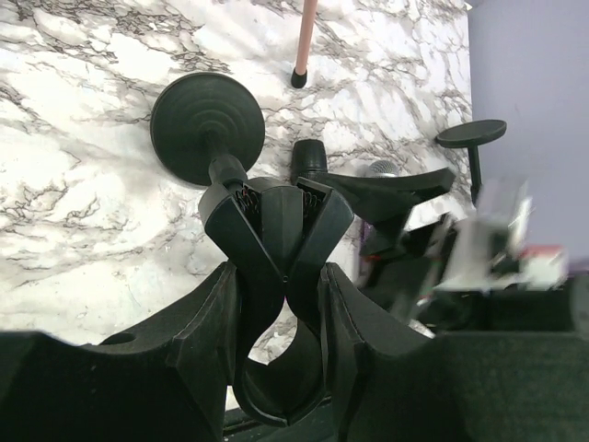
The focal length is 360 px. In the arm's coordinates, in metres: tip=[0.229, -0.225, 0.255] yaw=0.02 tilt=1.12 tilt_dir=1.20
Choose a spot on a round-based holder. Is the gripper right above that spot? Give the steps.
Round-based holder: at (207, 117)
Spot straight below the gripper: (281, 271)
Gap right in the image ≈ 0.047 m (as if seen from straight overhead; perspective puts the point's pixel left of the landing spot)
Gap up in the image ≈ 0.140 m
Image right, in the arm's axes = (cos(yaw), sin(yaw)) = (cos(0.02), sin(0.02)) = (1.000, 0.020)
Image up, in the arm's axes = (-sin(yaw), cos(yaw)) = (-0.020, 1.000)
Move = gap right · image right + gap up · image up = 0.047 · (1.000, 0.020) + 0.140 · (-0.020, 1.000) = (0.044, 0.141) m
New position = tip + move = (0.229, -0.225) + (0.044, 0.141) = (0.273, -0.084) m
Length of the move = √(0.044² + 0.141²) = 0.148 m
Lined up (within 0.02 m)? 0.148 ≥ 0.02, so no
